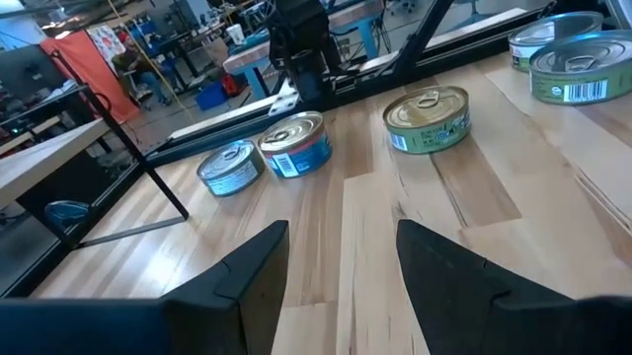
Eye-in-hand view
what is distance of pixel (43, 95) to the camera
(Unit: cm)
351 centimeters.
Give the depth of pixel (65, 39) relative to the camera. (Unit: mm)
3523 millimeters.
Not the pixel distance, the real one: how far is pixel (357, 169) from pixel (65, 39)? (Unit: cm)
455 centimeters.
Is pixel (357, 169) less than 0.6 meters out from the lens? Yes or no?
Yes.
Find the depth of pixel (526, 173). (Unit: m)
0.25 meters.
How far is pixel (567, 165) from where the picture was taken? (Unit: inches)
9 inches.
